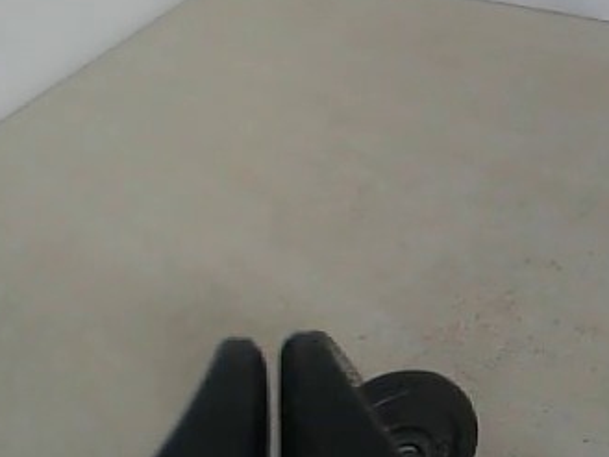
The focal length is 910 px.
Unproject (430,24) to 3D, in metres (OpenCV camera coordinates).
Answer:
(0.124, -0.201, 0.891)

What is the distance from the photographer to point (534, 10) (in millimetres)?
847

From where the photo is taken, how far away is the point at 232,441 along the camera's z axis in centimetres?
9.2

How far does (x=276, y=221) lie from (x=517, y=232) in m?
0.189

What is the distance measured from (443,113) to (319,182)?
0.120 meters

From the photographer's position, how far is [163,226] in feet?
2.482

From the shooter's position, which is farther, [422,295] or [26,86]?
[26,86]

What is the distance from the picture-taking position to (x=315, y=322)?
0.614 m

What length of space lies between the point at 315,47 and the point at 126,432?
0.482m

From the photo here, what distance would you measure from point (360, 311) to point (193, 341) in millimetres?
119

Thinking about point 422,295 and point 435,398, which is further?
point 422,295

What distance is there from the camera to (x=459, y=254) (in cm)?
62.1

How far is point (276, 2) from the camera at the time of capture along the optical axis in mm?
1050

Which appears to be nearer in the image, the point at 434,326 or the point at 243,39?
the point at 434,326

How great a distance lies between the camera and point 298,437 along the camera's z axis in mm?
95

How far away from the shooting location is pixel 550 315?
55.6cm

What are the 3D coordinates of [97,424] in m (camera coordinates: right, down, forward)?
(-0.135, 0.127, 0.602)

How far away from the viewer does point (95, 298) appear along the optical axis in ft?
2.326

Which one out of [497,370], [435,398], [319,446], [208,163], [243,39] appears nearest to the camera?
[319,446]

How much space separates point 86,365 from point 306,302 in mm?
164

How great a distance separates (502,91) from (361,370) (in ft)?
1.003

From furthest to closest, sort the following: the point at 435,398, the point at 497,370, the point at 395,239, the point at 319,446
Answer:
1. the point at 395,239
2. the point at 497,370
3. the point at 435,398
4. the point at 319,446

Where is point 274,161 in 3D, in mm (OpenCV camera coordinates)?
(-25, -57, 782)
